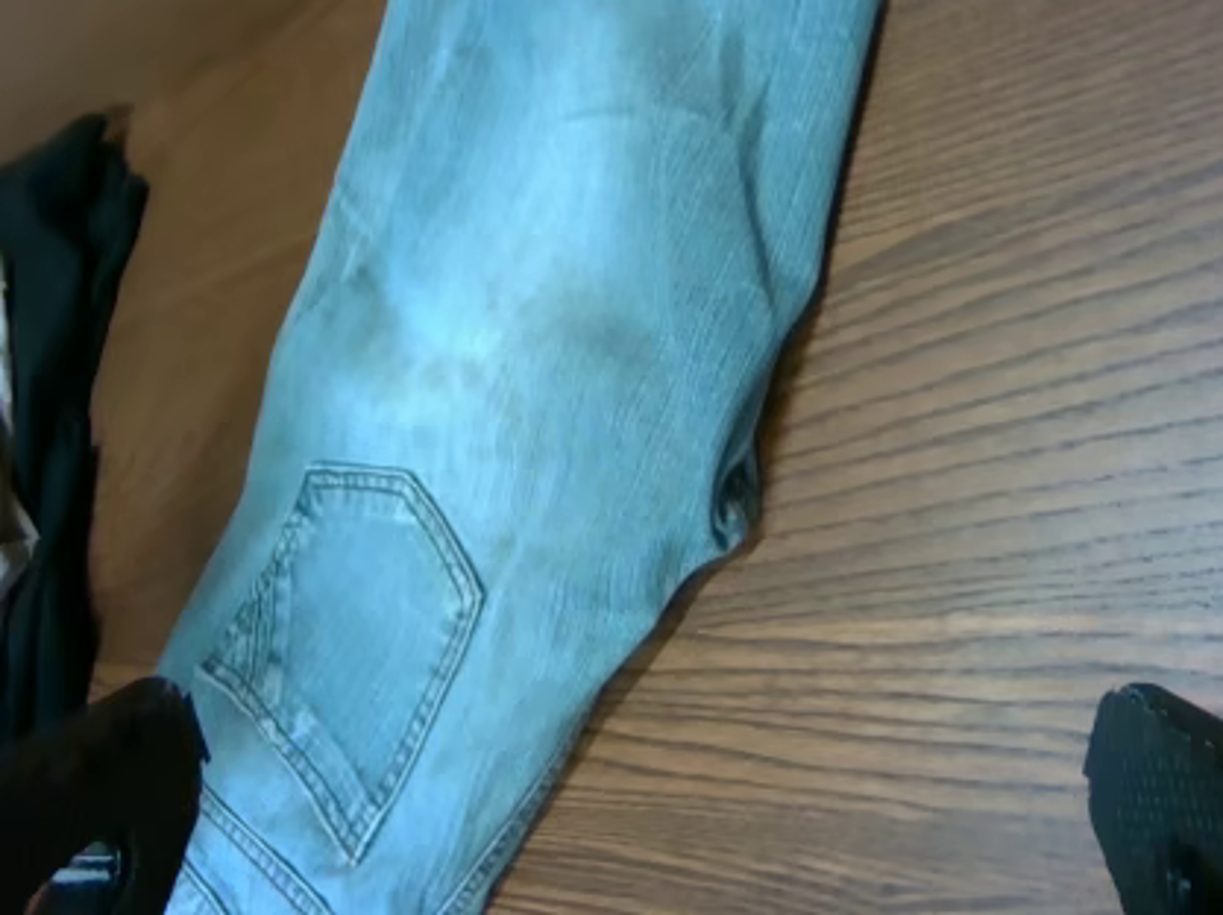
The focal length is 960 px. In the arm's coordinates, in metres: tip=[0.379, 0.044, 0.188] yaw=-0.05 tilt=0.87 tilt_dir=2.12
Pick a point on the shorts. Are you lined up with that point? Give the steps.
Shorts: at (564, 271)
Going straight down, the gripper lands at: (1053, 673)
Gap right in the picture: about -0.161 m
Gap up in the picture: about 0.144 m
Picture right, in the arm's axes = (cos(yaw), sin(yaw)) = (cos(-0.05), sin(-0.05)) = (0.999, -0.050)
Picture up, in the arm's axes = (-sin(yaw), cos(yaw)) = (0.050, 0.999)
Move = gap right * picture right + gap up * picture up = -0.161 * (0.999, -0.050) + 0.144 * (0.050, 0.999) = (-0.154, 0.152) m
Target = tip + move = (0.379, 0.044) + (-0.154, 0.152) = (0.225, 0.196) m
Distance to move = sqrt((-0.154)^2 + 0.152^2) = 0.216 m
Lined up (within 0.02 m)? 0.216 >= 0.02, so no
